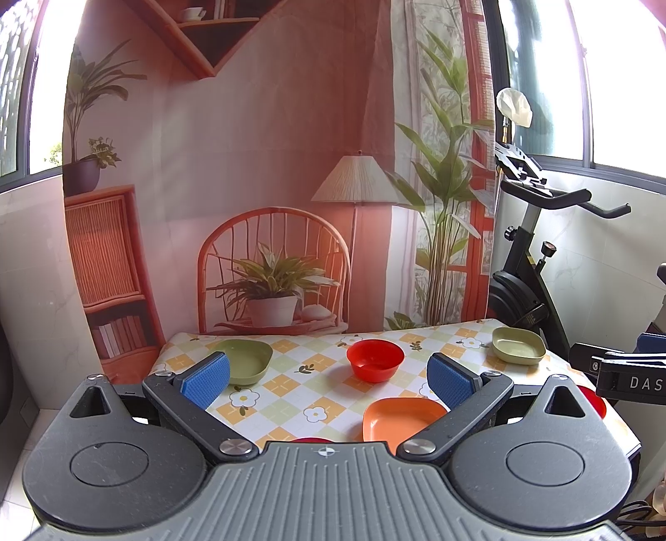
Looking through the camera, the orange square plate near [401, 418] is about 0.501 meters away.
The image puts the red bowl near [376, 359] at a depth of 0.665 meters.
The camera sees pixel [397, 110] at a depth of 0.743 meters.
Comparing how far pixel [509, 174] and pixel [200, 260] are from the camera, the nearer is pixel [200, 260].
Pixel [329, 245] has a depth from the camera of 0.833 meters.
Between pixel [308, 369] and pixel [364, 184], the one more in the foreground is pixel [308, 369].
